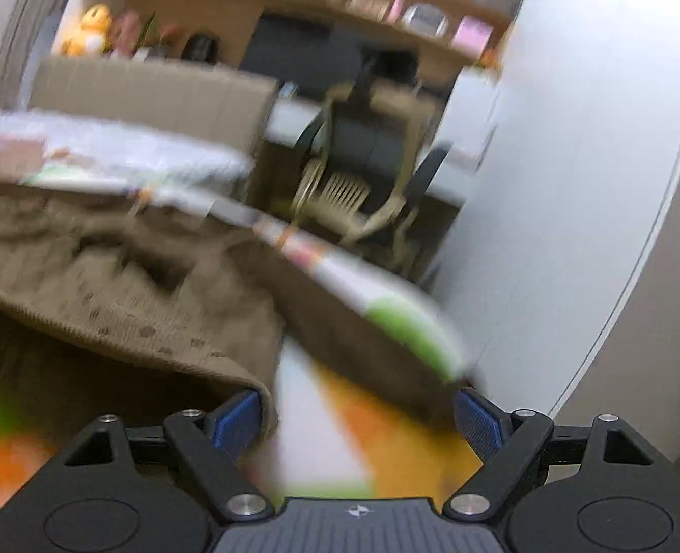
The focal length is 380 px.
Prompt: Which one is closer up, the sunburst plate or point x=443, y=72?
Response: No sunburst plate visible

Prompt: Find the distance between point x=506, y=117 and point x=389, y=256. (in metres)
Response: 0.76

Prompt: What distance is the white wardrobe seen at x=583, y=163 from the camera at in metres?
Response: 0.73

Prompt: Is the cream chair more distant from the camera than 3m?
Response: No

